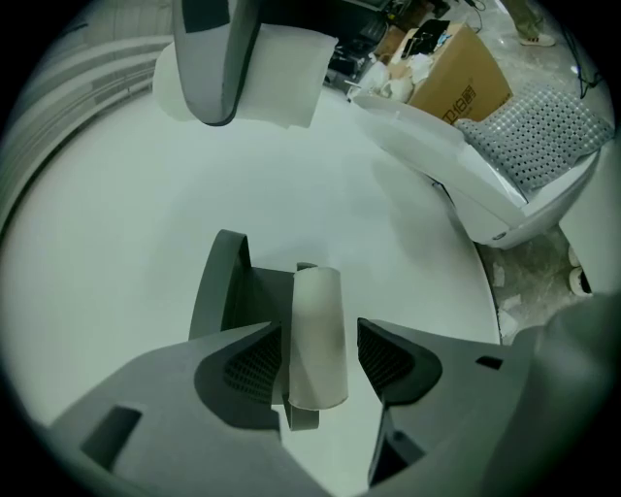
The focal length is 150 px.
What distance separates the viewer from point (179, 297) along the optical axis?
0.477 ft

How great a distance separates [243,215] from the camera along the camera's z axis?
0.222 meters

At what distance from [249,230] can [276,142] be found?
25.2 centimetres

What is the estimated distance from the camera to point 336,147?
343 millimetres

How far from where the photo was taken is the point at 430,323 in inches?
8.70

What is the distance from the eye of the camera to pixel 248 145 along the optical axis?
288 mm

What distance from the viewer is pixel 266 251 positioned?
0.207m

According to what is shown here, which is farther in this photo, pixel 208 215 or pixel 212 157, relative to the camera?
pixel 212 157

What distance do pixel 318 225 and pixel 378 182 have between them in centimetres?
21.4

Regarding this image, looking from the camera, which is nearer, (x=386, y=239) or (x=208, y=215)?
(x=208, y=215)

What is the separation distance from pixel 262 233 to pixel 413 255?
0.971 feet

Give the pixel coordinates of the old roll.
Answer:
(317, 306)

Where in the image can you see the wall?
(117, 244)

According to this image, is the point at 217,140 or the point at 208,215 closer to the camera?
the point at 208,215

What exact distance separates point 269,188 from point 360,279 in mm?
225

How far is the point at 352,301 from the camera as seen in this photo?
0.212 metres

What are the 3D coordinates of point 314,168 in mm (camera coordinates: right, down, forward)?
(4, -173, 294)

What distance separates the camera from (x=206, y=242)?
0.613 feet

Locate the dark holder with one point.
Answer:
(225, 286)

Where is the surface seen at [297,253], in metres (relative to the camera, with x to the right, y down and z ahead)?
(-0.024, 0.009, 0.218)
